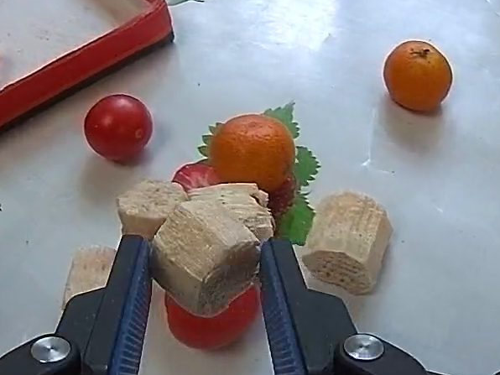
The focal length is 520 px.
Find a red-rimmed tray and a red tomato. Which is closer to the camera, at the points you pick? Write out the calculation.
Red-rimmed tray: at (64, 11), depth ≈ 34.9 cm
Red tomato: at (120, 125), depth ≈ 23.7 cm
Comparison: 23.7 < 34.9
Closer to the camera: red tomato
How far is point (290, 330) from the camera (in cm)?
8.4
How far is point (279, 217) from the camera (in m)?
0.217
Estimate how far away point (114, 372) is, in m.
0.074
